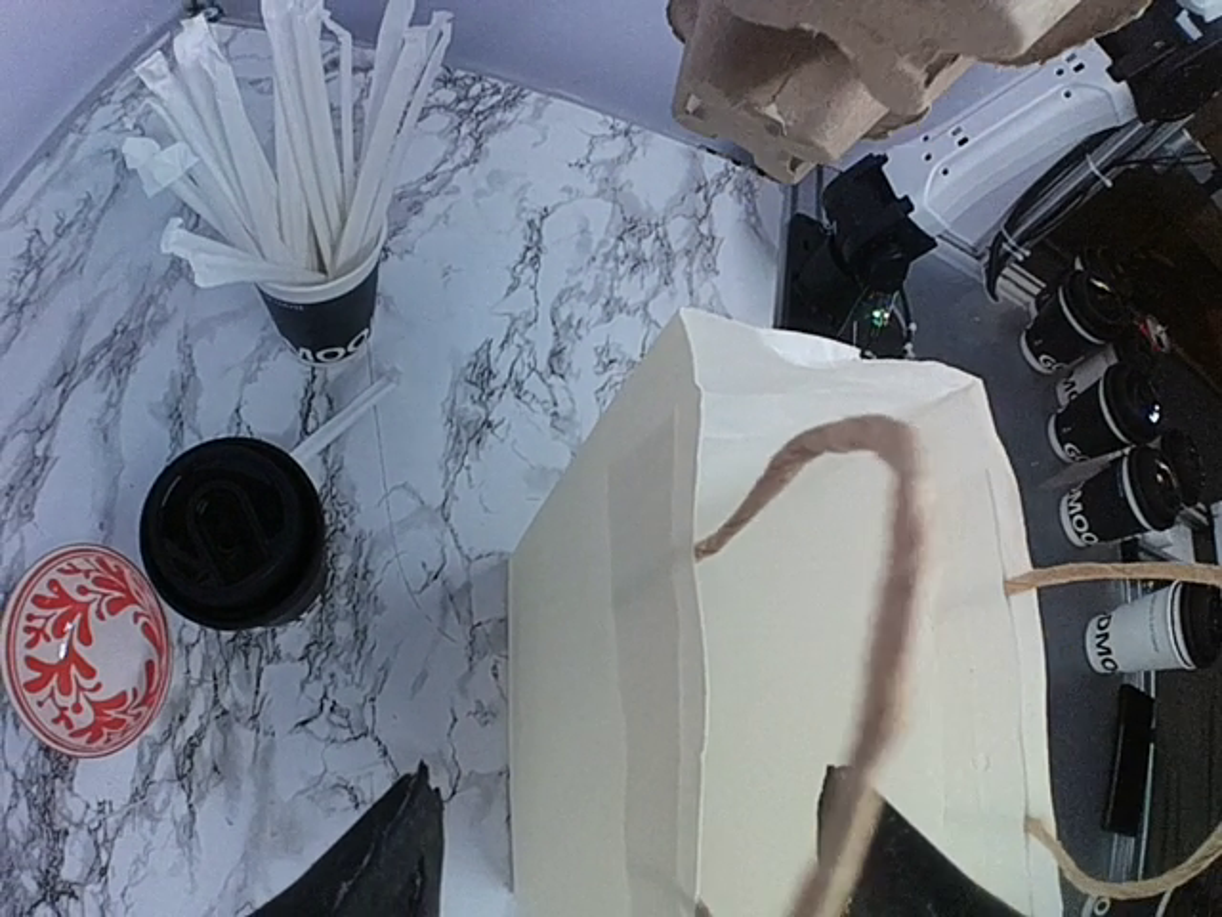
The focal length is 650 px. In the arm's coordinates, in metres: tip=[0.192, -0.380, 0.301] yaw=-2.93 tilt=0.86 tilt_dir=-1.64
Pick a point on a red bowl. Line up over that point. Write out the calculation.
Red bowl: at (86, 635)
Spot straight below the gripper: (480, 743)
Error right in the image ≈ -0.248 m
Error up in the image ≈ 0.034 m
Image right, in the arm's axes = (cos(yaw), sin(yaw)) = (cos(-2.93), sin(-2.93)) = (-0.978, -0.210)
Image up, in the arm's axes = (-sin(yaw), cos(yaw)) = (0.210, -0.978)
Move = error right × image right + error up × image up = -0.248 × (-0.978, -0.210) + 0.034 × (0.210, -0.978) = (0.250, 0.019) m
New position = tip + move = (0.192, -0.380) + (0.250, 0.019) = (0.442, -0.361) m
Length of the move = √(0.250² + 0.019²) = 0.251 m
Lined up to begin with (within 0.02 m)? 0.251 ≥ 0.02, so no
